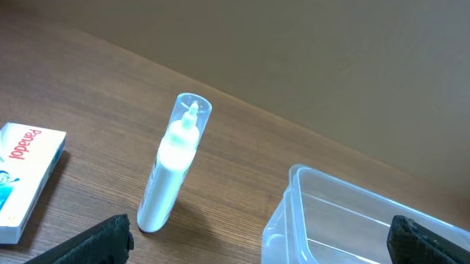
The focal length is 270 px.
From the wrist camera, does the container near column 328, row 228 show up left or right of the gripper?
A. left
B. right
B

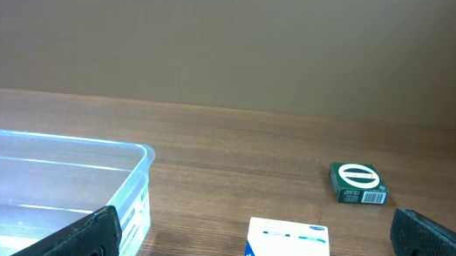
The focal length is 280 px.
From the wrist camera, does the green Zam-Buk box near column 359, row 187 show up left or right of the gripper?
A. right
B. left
A

